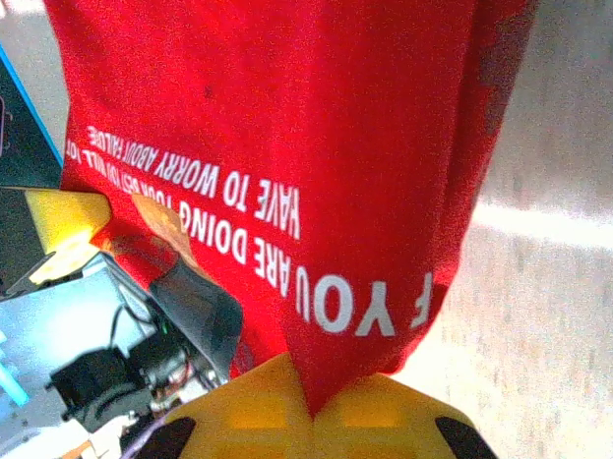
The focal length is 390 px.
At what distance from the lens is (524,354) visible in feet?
0.426

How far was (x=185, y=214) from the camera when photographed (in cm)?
15.0

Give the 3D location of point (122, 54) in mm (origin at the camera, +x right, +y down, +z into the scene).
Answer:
(-80, -76, 166)

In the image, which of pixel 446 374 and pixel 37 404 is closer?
pixel 446 374

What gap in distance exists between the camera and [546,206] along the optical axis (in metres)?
0.102

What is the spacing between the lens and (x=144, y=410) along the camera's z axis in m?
0.474

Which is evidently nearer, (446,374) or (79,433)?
(446,374)

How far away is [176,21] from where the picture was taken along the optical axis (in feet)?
0.456

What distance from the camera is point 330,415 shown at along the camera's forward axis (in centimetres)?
6.4

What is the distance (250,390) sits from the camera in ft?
0.238

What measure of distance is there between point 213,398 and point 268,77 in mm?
90

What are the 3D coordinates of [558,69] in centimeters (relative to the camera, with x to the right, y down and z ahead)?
(5.7, -3.6, 8.6)

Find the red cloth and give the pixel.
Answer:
[287,140]

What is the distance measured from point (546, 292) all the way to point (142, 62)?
0.563 feet

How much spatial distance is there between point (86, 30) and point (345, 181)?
0.167 metres

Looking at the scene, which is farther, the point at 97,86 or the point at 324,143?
the point at 97,86

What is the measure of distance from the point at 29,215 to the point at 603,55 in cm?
24.1

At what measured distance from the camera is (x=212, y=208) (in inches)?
5.54
